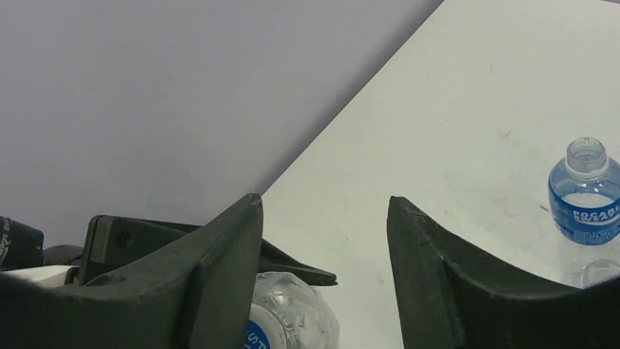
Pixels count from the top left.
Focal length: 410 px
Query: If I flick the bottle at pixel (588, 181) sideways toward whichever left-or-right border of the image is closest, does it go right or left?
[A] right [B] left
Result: [A] right
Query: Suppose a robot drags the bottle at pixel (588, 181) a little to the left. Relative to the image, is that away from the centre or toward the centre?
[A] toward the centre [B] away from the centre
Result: [A] toward the centre
